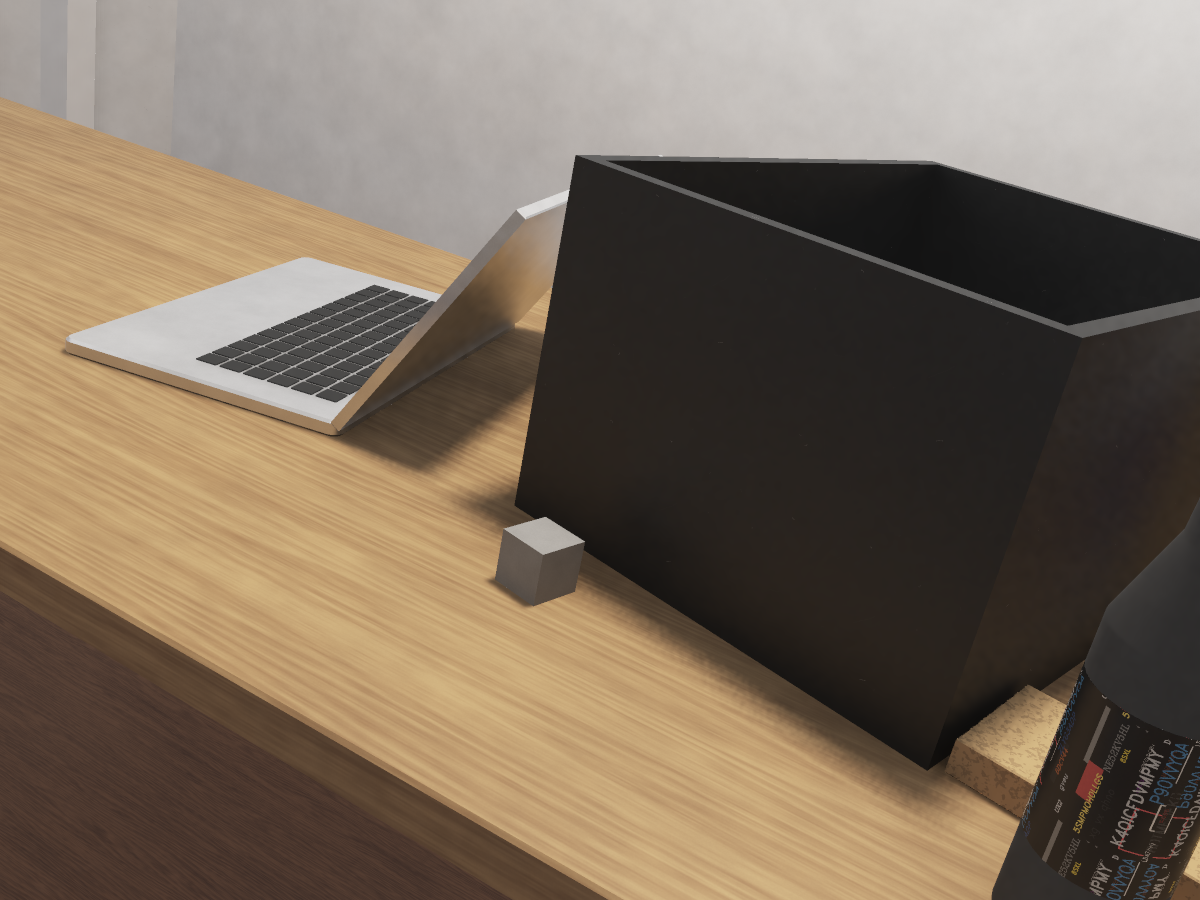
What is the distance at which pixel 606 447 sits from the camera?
68.7cm

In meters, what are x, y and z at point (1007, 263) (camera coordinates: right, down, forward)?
(0.308, -0.141, 0.907)

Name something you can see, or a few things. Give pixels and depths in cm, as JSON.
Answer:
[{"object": "laptop", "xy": [332, 329], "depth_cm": 94.9}]

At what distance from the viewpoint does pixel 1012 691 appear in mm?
622

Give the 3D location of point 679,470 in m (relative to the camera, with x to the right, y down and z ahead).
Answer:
(0.043, 0.011, 0.651)

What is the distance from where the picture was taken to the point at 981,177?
35.84 inches

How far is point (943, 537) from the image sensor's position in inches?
21.52

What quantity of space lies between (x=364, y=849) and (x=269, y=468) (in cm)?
106.4

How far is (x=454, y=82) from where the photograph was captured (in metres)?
1.64

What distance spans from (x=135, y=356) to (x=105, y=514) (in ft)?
0.69

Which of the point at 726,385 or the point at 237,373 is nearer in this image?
the point at 726,385

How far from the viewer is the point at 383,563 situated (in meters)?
0.66

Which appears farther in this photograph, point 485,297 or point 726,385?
point 485,297

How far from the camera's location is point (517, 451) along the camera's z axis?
0.83m

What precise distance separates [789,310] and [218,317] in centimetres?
51.9

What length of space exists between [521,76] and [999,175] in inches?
24.99

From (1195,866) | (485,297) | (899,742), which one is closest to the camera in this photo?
(1195,866)

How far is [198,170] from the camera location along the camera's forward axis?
1403 millimetres
